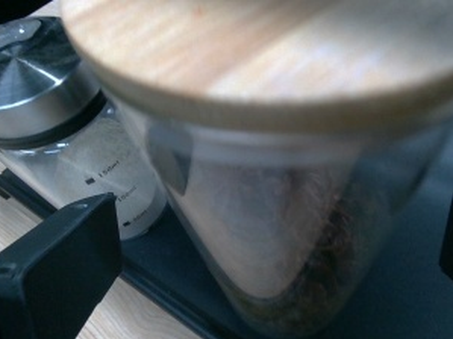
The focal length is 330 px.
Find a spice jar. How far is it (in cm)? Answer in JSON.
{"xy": [17, 85], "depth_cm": 11.3}
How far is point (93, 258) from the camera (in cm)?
7.4
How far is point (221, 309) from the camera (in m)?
0.17
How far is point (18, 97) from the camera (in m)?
0.11
